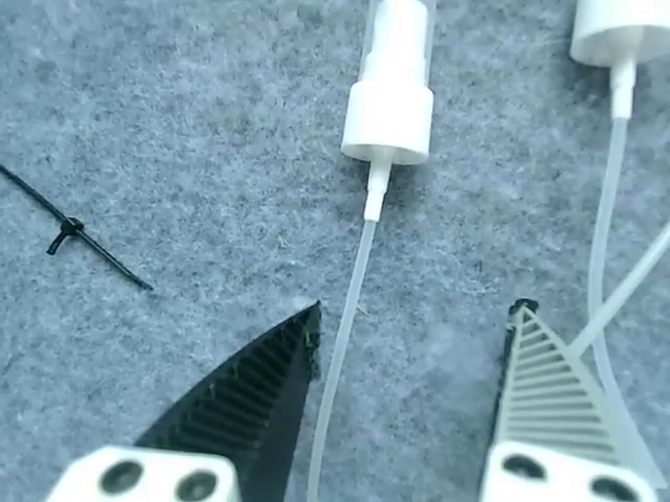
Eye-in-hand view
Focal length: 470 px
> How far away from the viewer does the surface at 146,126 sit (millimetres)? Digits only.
148
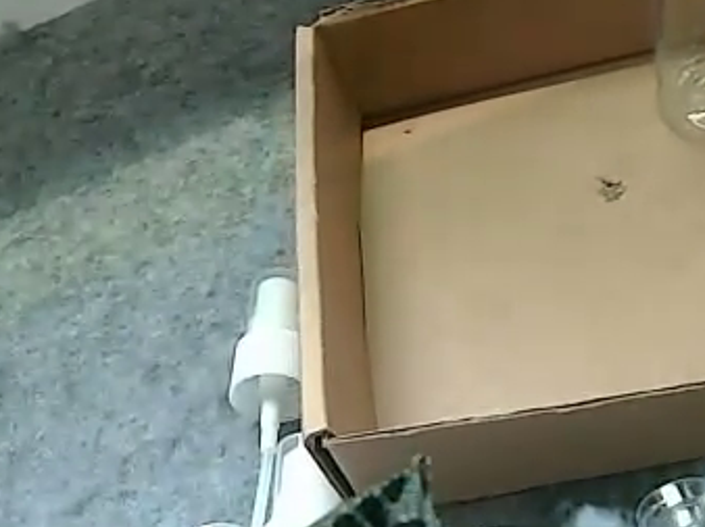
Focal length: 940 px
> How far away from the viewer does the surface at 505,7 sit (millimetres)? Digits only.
295
